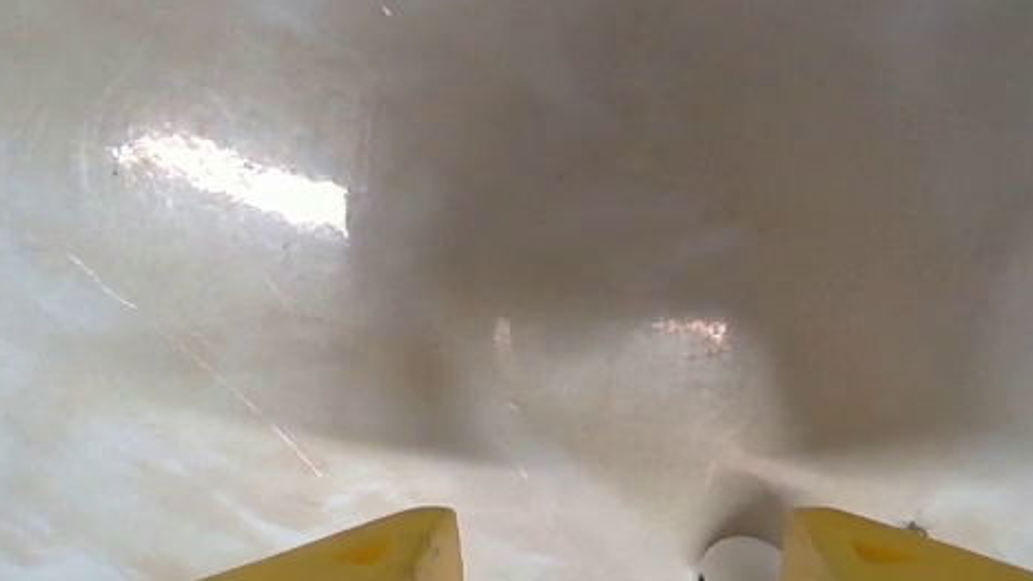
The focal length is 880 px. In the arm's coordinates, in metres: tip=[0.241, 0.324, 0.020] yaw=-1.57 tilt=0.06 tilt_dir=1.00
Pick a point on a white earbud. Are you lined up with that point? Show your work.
White earbud: at (737, 575)
Spot straight below the gripper: (626, 472)
Offset right in the image ~ 0.014 m
Offset up in the image ~ -0.012 m
Image right, in the arm's axes = (cos(yaw), sin(yaw)) = (cos(-1.57), sin(-1.57)) = (0.001, -1.000)
Image up, in the arm's axes = (-sin(yaw), cos(yaw)) = (1.000, 0.001)
Move = offset right * image right + offset up * image up = 0.014 * (0.001, -1.000) + (-0.012) * (1.000, 0.001) = (-0.012, -0.014) m
New position = tip + move = (0.241, 0.324) + (-0.012, -0.014) = (0.229, 0.310) m
Distance to move = sqrt((-0.012)**2 + (-0.014)**2) = 0.018 m
Lined up (within 0.02 m)? 0.018 < 0.02, so yes
